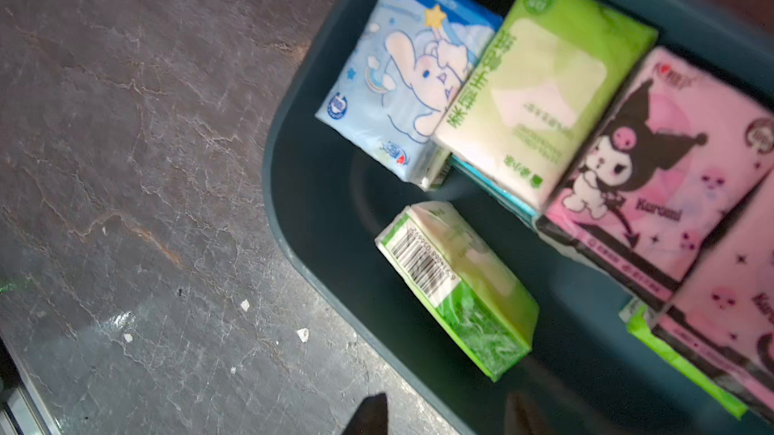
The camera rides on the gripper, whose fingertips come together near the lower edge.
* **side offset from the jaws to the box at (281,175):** Left: 7.5 centimetres
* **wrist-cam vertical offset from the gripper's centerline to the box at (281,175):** Up: 1.8 centimetres
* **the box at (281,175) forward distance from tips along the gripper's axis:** 10.0 centimetres
